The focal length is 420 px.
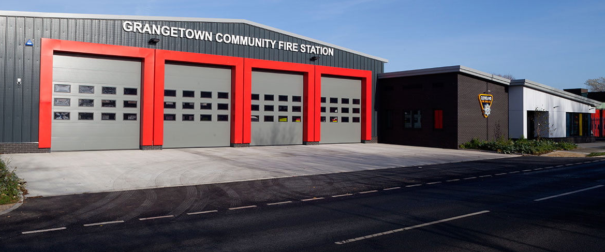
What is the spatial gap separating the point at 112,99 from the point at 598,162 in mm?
22128

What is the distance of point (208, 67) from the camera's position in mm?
22702

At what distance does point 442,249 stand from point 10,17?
19442 mm

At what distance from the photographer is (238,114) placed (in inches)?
912

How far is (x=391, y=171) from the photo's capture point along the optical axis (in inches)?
581

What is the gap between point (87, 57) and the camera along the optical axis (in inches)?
764

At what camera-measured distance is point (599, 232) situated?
21.5ft

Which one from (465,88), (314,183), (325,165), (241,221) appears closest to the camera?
(241,221)

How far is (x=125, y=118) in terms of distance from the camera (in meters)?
20.3

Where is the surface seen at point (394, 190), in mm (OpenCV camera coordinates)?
(2294, 1619, 10617)

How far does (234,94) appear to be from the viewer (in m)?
23.1

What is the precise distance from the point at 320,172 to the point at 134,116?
10962mm

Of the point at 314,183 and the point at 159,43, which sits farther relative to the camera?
the point at 159,43

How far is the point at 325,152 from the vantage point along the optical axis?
862 inches

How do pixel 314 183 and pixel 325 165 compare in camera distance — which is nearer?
pixel 314 183

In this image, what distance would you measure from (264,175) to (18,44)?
12710 millimetres

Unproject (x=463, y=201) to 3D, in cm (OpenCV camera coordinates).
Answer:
(346, 161, 912)

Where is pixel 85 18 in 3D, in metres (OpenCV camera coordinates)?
(-9.79, -4.85, 19.02)

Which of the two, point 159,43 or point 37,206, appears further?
point 159,43

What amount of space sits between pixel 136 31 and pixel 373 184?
1458 cm

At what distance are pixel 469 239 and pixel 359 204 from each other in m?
2.99

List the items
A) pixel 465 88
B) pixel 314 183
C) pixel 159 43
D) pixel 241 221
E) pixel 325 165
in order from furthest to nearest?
pixel 465 88
pixel 159 43
pixel 325 165
pixel 314 183
pixel 241 221

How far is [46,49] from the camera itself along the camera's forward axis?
18231 millimetres
